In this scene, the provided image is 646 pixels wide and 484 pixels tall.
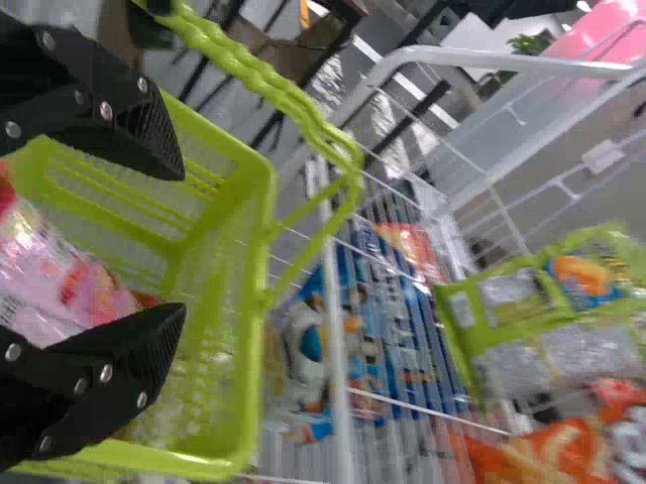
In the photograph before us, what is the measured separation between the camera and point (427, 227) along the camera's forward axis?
63.2 cm

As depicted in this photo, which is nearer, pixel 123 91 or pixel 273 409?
pixel 123 91

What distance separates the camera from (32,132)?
9.6 centimetres

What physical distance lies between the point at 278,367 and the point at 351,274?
6.45 inches

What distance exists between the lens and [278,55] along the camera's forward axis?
1.826 meters

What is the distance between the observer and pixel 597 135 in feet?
5.566

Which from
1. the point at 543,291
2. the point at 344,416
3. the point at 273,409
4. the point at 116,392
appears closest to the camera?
the point at 116,392

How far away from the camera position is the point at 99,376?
107 mm

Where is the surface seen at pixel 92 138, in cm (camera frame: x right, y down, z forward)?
(-7.6, -3.3, 12.8)

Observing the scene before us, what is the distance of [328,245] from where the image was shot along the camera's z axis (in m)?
0.402

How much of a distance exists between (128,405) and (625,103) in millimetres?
2100

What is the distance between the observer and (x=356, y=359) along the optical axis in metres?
0.486

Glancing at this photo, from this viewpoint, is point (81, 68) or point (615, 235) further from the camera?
point (615, 235)

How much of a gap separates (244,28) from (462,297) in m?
1.825

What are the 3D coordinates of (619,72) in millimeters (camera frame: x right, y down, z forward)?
(357, -206, 482)

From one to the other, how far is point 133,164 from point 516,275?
1.305ft

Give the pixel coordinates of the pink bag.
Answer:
(60, 277)

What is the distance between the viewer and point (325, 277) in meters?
0.372
